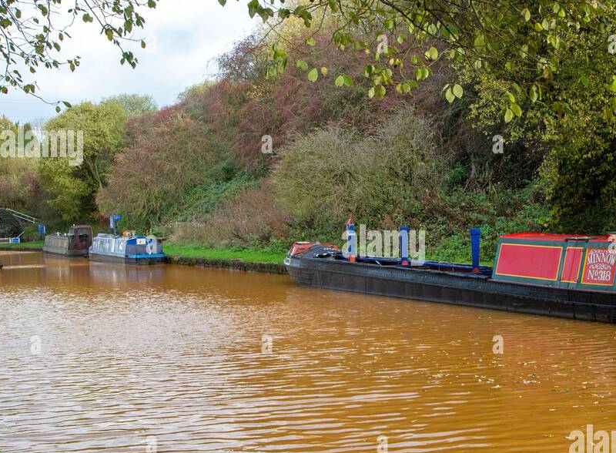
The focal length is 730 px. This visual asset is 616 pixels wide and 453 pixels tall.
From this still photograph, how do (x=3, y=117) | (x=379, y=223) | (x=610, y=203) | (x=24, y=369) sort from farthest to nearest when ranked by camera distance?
(x=3, y=117) > (x=379, y=223) > (x=610, y=203) > (x=24, y=369)

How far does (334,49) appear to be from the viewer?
31.4 metres

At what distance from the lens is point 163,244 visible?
3851 cm

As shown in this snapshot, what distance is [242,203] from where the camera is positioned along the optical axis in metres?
33.6

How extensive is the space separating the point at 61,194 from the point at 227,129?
55.9 ft

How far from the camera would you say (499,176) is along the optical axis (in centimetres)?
2362

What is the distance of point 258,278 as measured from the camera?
24.2m

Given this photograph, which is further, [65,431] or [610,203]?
[610,203]

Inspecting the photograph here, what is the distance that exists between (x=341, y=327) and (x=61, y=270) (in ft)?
72.9

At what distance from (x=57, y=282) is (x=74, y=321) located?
11360 millimetres

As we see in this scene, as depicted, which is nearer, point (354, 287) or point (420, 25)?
point (420, 25)

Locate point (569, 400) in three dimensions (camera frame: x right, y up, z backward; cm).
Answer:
(266, -177, -706)

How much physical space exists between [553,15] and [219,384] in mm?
5427

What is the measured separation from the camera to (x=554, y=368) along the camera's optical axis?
8.66 meters

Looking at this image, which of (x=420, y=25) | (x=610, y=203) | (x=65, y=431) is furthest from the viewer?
(x=610, y=203)

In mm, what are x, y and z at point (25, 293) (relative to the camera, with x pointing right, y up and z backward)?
(-7833, -1917, -21110)

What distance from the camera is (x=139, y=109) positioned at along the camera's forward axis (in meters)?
56.5

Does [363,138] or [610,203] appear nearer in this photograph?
[610,203]

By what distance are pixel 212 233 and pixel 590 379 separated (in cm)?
2759

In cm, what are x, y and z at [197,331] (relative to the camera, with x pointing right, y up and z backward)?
(-192, -184, -1284)

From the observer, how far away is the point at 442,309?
1486 centimetres

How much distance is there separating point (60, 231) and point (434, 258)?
42284mm

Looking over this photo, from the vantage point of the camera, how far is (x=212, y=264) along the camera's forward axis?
95.7 feet
